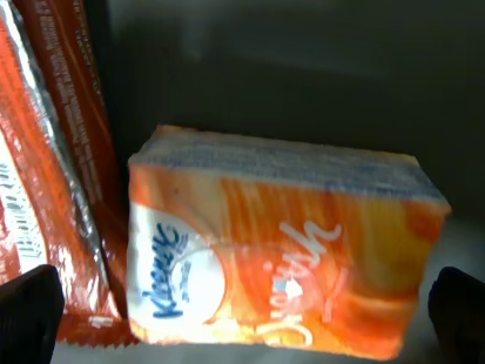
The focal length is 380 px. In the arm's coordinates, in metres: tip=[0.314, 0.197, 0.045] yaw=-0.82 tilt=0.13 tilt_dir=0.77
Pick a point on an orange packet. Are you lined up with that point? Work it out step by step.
Orange packet: pixel (285, 229)
Spot straight below the gripper: (239, 288)
Offset right in the image ≈ 0.010 m
Offset up in the image ≈ 0.019 m
Image right, in the arm's axes = (cos(yaw), sin(yaw)) = (cos(-0.82), sin(-0.82)) = (0.682, -0.731)
Image up, in the arm's axes = (-sin(yaw), cos(yaw)) = (0.731, 0.682)
Move = offset right × image right + offset up × image up = 0.010 × (0.682, -0.731) + 0.019 × (0.731, 0.682) = (0.021, 0.006) m
Target = tip + move = (0.314, 0.197) + (0.021, 0.006) = (0.335, 0.203) m
Distance to move = √(0.021² + 0.006²) = 0.022 m
Lined up (within 0.02 m)? 0.022 ≥ 0.02, so no
